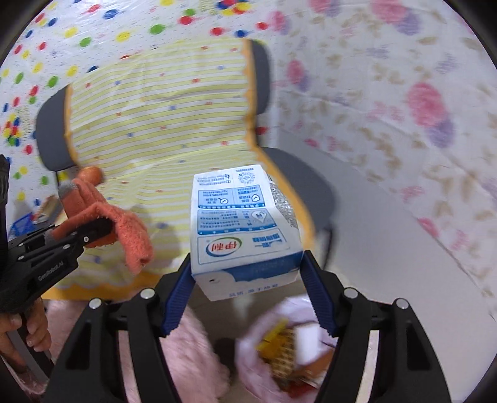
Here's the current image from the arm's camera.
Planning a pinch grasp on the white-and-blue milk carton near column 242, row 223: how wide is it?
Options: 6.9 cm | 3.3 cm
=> 6.9 cm
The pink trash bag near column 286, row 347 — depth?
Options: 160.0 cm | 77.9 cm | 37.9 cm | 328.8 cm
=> 37.9 cm
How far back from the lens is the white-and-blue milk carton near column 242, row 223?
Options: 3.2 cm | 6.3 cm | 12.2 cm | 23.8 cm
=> 12.2 cm
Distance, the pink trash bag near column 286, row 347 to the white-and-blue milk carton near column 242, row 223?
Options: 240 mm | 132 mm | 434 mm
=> 434 mm
